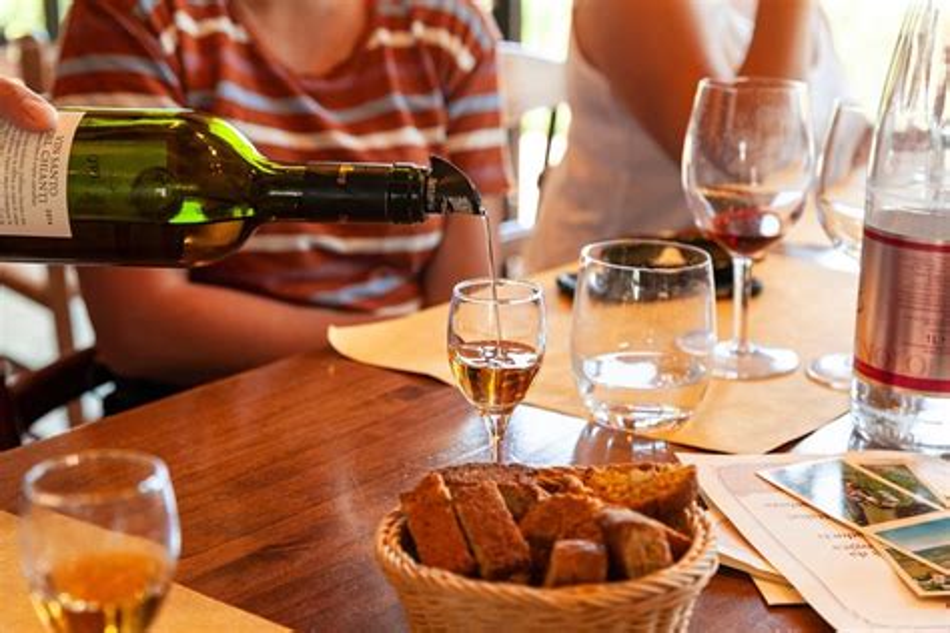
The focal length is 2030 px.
Taking 300 centimetres as the threshold, is the place mat near (726, 405) beyond it from the camera?
=> Nope.
How far is the bread piece near (644, 487) from where the picture was taken? Answer in a sentence.
=> The distance from the camera to the bread piece near (644, 487) is 100 centimetres.
If you measured from the camera, would point (712, 217) or point (145, 539) be closer? Answer in a sentence.
=> Of point (712, 217) and point (145, 539), the lower depth value goes to point (145, 539).
Using depth, how far is the bread piece near (644, 487) from the place mat near (726, 405)? Answer in a sentence.
=> Measured point to point, the bread piece near (644, 487) and the place mat near (726, 405) are 31 centimetres apart.
The glass tumbler near (642, 333) closer than 280 centimetres to the lens?
=> Yep.
